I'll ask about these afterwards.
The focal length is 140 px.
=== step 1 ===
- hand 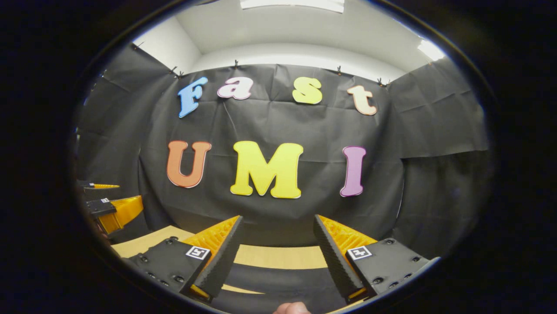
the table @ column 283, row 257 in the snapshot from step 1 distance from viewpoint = 53.2 cm
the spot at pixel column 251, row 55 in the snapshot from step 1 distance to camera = 115.8 cm
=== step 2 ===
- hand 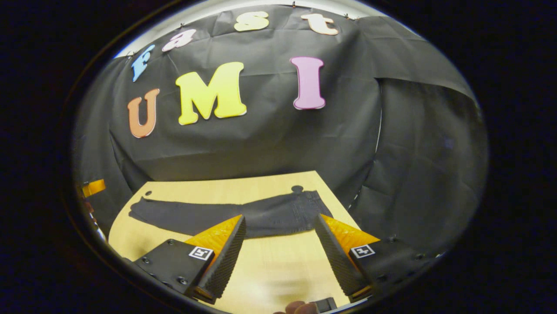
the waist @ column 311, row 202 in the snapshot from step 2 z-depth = 51.0 cm
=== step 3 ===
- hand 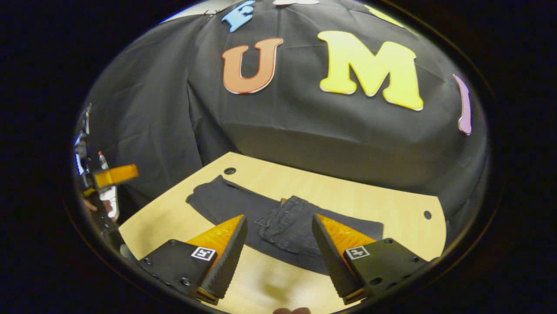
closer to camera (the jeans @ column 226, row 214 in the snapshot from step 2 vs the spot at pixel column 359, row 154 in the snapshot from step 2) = the jeans @ column 226, row 214 in the snapshot from step 2
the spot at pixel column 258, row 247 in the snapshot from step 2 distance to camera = 34.8 cm
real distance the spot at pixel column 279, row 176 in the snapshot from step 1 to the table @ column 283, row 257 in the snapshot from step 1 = 49.1 cm
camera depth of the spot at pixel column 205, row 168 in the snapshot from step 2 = 68.0 cm
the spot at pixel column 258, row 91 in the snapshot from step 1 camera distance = 87.6 cm
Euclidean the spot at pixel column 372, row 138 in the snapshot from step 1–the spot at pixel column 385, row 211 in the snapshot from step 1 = 57.6 cm
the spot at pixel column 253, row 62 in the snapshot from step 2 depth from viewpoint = 50.4 cm
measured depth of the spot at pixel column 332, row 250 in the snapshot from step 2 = 8.2 cm
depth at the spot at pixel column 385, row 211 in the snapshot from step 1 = 70.4 cm
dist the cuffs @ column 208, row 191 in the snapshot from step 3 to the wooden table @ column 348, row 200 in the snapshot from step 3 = 49.1 cm
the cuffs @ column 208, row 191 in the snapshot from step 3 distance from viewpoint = 44.5 cm
